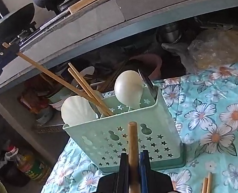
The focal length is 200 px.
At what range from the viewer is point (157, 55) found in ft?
2.629

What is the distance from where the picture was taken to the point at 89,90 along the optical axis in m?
0.376

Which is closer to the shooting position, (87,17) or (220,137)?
(220,137)

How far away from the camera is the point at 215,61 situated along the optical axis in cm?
52.0

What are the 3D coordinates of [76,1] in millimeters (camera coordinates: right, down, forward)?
(-161, -356, 682)

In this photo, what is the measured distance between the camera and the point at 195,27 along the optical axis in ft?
2.397

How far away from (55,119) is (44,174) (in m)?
0.475

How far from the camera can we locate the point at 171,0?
1.124 ft

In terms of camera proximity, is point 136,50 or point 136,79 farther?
point 136,50

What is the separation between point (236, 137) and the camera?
0.298 metres

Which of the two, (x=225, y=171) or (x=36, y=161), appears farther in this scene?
(x=36, y=161)

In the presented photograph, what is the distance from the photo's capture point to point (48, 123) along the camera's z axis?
3.467 ft

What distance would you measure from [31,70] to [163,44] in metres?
0.472

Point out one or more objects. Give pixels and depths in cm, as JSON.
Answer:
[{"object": "holder", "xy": [162, 133], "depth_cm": 30.2}]

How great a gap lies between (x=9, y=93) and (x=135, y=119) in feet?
3.410

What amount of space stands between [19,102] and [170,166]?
1055mm

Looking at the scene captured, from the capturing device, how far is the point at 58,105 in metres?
0.986

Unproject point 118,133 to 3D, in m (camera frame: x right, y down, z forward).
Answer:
(-0.002, 0.060, 0.325)
